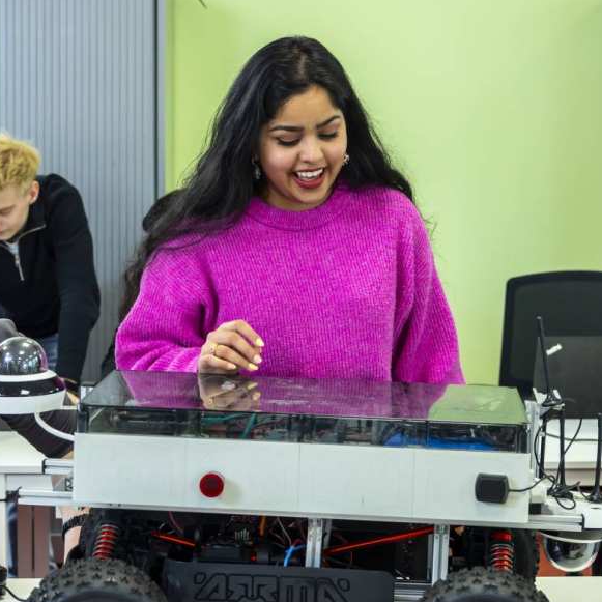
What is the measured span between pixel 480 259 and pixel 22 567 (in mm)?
2570

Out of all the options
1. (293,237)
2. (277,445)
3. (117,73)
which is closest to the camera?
(277,445)

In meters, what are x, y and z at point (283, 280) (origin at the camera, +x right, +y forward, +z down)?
(-0.03, 2.01, -0.03)

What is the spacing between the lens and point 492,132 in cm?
519

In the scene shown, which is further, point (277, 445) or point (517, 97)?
point (517, 97)

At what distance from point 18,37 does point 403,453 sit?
3490mm

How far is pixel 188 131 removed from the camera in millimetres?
5154

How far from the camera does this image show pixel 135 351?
6.71 feet

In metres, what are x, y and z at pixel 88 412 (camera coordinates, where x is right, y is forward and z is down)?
(-0.24, 1.58, 0.13)

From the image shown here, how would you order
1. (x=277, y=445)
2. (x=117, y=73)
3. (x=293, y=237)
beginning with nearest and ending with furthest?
(x=277, y=445), (x=293, y=237), (x=117, y=73)

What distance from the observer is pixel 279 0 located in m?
5.10

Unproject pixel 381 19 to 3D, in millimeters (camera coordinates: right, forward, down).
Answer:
(294, 5127, -1022)

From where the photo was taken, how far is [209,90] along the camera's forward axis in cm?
514

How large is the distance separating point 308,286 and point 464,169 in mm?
3272

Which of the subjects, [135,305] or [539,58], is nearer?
[135,305]

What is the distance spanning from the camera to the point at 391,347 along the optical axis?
203 centimetres

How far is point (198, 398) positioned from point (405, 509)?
28 cm

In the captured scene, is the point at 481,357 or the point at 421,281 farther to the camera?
the point at 481,357

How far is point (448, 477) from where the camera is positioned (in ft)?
5.11

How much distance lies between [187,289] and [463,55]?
3.34m

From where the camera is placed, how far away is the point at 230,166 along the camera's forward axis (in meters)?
2.00

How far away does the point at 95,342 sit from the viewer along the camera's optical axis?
473cm

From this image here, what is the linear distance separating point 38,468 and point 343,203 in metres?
1.23
